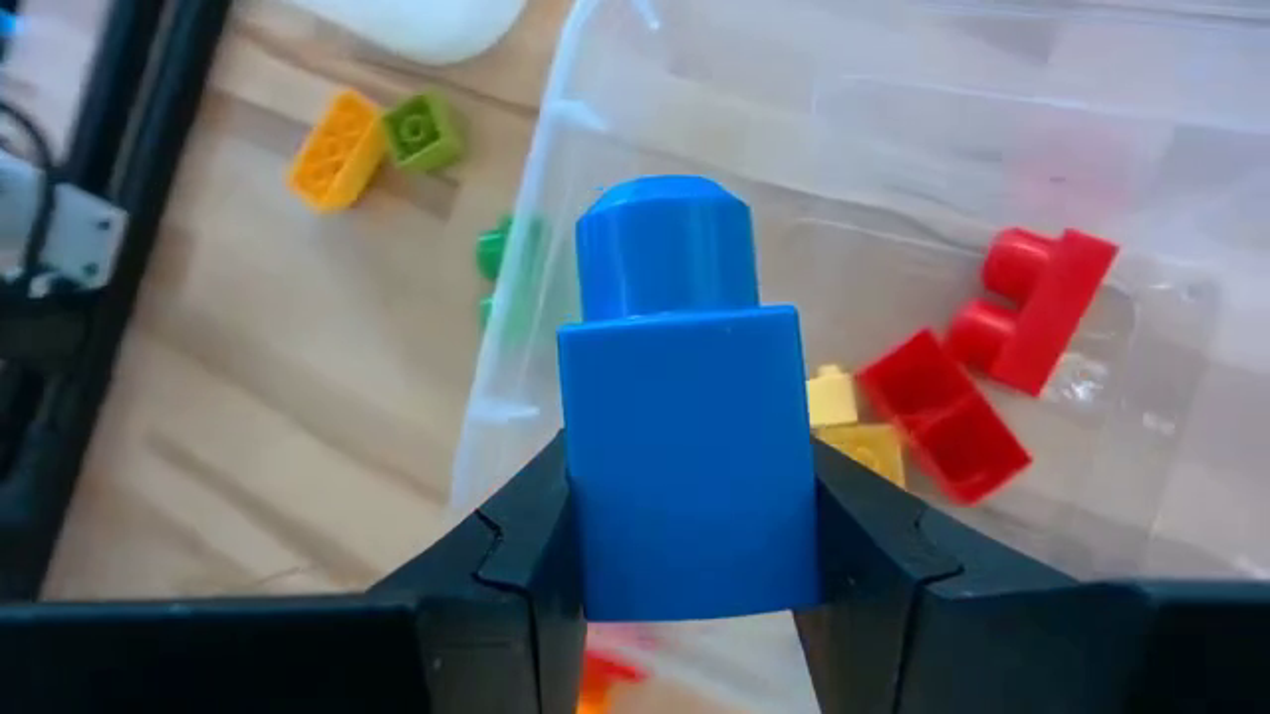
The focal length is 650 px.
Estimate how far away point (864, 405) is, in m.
0.272
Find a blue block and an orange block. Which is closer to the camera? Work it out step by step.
Blue block: at (681, 357), depth ≈ 8.4 cm
Orange block: at (346, 145), depth ≈ 35.2 cm
Depths: 8.4 < 35.2
Closer: blue block
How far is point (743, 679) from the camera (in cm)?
30.5
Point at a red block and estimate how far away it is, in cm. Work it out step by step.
Location: (919, 387)
Opposite edges: (890, 353), (999, 487)
Apparent span = √((999 - 890)² + (487 - 353)²) = 173 px
Actual span ≈ 6.3 cm
Depth = focal length · actual span / apparent span = 650 · 6.3 / 173 = 23.7 cm
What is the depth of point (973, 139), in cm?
28.1
